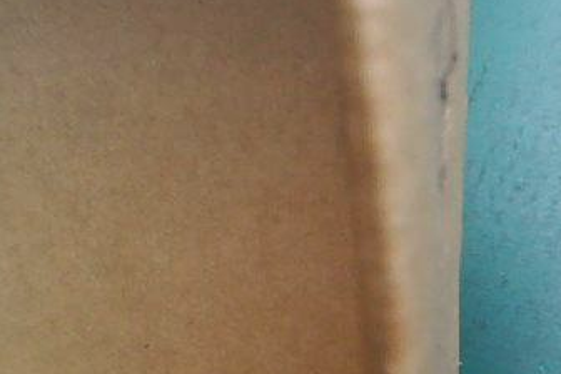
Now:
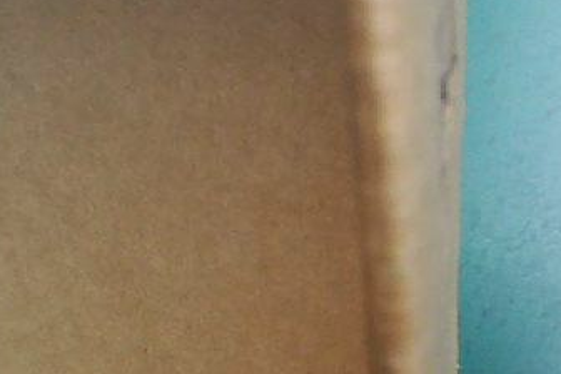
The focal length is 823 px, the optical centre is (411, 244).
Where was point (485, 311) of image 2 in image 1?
[517, 185]
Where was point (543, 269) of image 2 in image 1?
out of view
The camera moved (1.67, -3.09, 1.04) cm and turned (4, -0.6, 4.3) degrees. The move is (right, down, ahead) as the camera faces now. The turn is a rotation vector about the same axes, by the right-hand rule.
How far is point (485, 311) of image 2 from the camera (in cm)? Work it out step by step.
In image 1: (517, 185)
Lens distortion: small
With the camera's turn undone = (517, 185) rotated by (-4, 0.6, -4.3) degrees = (523, 234)
Parallax in y = 234 − 311 = -77 px
Pixels from centre = 234 − 244 = -10 px
Depth = (focal length × move down − pixels from centre × move ahead) / parallax = (823 × (-3.09) − (-10) × 1.04) / (-77) = (-2543.07 − (-10.4)) / (-77) = -2532.67 / (-77) = 32.9 cm
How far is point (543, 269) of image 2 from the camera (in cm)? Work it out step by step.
In image 1: out of view, so can't triangulate
Depth by eye ≈ 33.4 cm
